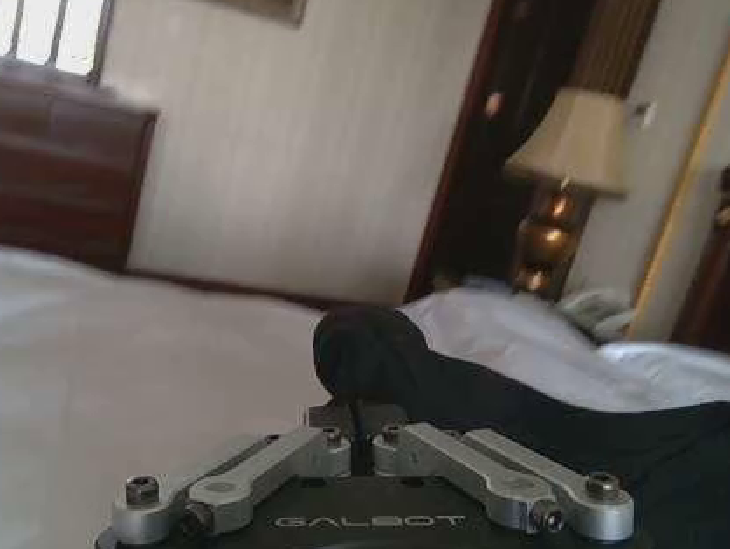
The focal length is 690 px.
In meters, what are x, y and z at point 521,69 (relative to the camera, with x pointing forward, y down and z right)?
(3.484, -1.029, 0.778)

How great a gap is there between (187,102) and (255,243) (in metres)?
0.770

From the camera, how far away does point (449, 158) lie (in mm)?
3609

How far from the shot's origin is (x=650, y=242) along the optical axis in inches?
93.43

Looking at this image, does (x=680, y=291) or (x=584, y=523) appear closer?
(x=584, y=523)

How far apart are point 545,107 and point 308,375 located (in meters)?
2.688

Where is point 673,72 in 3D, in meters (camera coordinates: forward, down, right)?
(2.398, -0.688, 1.044)

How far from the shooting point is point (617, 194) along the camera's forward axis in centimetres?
245.8

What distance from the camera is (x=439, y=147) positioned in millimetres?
3661

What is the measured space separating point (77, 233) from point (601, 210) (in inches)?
79.22

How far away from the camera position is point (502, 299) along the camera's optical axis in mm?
1653

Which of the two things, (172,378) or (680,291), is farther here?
(680,291)

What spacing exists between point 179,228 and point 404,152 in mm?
1220

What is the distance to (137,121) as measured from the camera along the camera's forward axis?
262.6 cm

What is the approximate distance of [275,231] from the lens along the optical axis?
346.6cm

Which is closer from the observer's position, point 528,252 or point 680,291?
point 680,291

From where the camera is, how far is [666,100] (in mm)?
2410

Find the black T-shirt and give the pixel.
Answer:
(365, 345)
